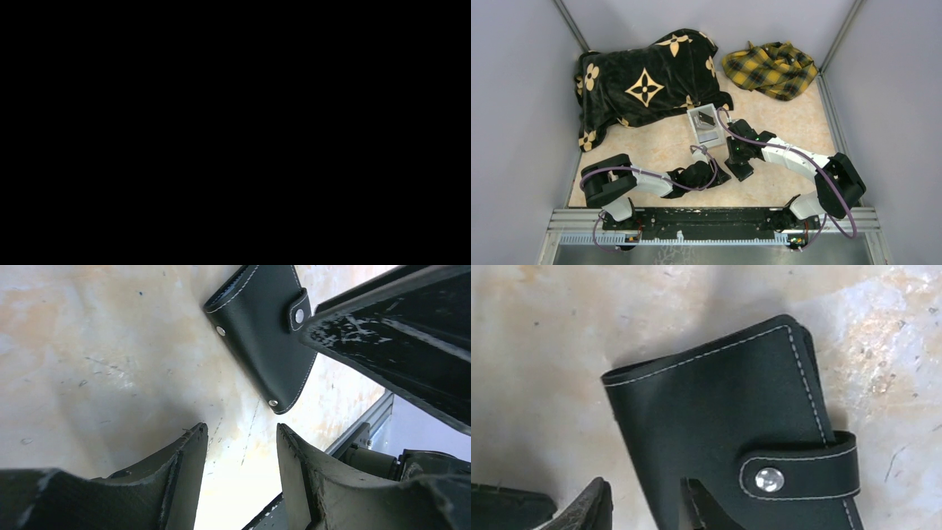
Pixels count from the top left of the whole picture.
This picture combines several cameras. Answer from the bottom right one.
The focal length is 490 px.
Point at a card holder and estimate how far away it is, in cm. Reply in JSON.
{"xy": [724, 428], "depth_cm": 17.2}
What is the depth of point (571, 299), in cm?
18.4
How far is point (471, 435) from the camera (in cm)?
21.9
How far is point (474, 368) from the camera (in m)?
0.205
